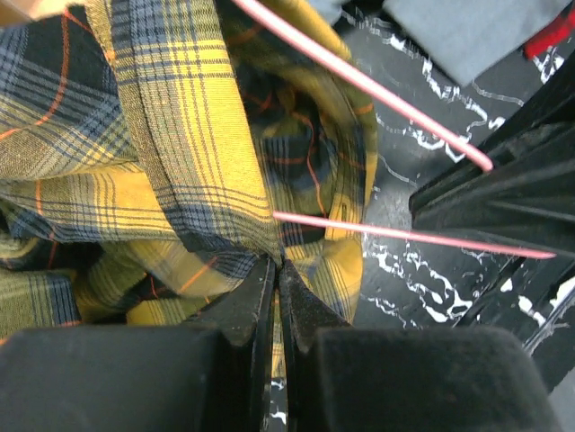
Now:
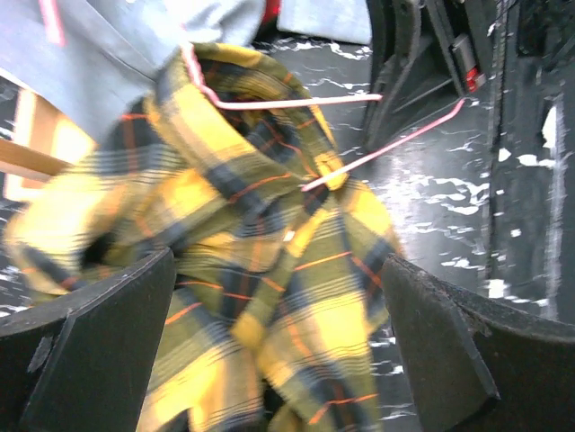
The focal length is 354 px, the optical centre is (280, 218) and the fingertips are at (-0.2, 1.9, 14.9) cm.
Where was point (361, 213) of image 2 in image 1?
[338, 266]
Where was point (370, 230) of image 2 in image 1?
[336, 287]
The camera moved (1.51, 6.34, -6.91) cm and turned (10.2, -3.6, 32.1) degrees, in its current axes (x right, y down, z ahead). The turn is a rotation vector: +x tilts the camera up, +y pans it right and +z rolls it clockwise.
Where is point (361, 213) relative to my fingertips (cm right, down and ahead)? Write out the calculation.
In image 1: (338, 266)
Lens distortion: small
Corrected for the turn = (338, 266) rotated by (-10.2, 3.6, -32.1) degrees = (397, 283)
Disparity in y = 283 − 213 = 70 px
Pixels from centre = 283 − 218 = 65 px
Depth = (focal length × move down − pixels from centre × move ahead) / disparity = (354 × 6.34 − 65 × (-6.91)) / 70 = (2244.36 − (-449.15)) / 70 = 2693.51 / 70 = 38.5 cm
Right of the camera = (x − centre x) × depth / focal length = (361 − 280) × 38.5 / 354 = 8.8 cm
Down from the camera = (y − centre y) × depth / focal length = (213 − 218) × 38.5 / 354 = -0.5 cm
From the fingertips = (right, down, depth) − fingertips = (8.8, -0.5, 38.5) − (-0.2, 1.9, 14.9) = (9.0, -2.4, 23.6) cm
If I closed now, would that point be between the fingertips? no
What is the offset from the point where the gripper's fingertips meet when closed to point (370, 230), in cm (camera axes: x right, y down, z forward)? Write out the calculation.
In image 1: (336, 287)
Lens distortion: small
Corrected for the turn = (336, 287) rotated by (-10.2, 3.6, -32.1) degrees = (409, 304)
Disparity in y = 304 − 230 = 74 px
Pixels from centre = 304 − 218 = 86 px
Depth = (focal length × move down − pixels from centre × move ahead) / disparity = (354 × 6.34 − 86 × (-6.91)) / 74 = (2244.36 − (-594.26)) / 74 = 2838.62 / 74 = 38.4 cm
Right of the camera = (x − centre x) × depth / focal length = (370 − 280) × 38.4 / 354 = 9.8 cm
Down from the camera = (y − centre y) × depth / focal length = (230 − 218) × 38.4 / 354 = 1.3 cm
From the fingertips = (right, down, depth) − fingertips = (9.8, 1.3, 38.4) − (-0.2, 1.9, 14.9) = (10.0, -0.6, 23.5) cm
If I closed now, would that point be between the fingertips? no
